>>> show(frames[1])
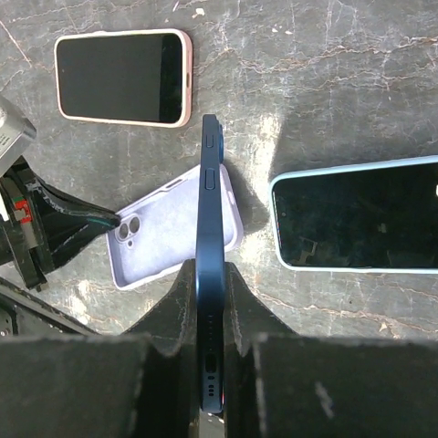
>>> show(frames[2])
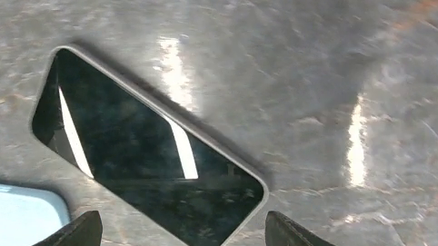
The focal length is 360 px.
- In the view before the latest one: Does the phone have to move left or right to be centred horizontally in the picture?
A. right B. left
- A
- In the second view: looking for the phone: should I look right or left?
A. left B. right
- A
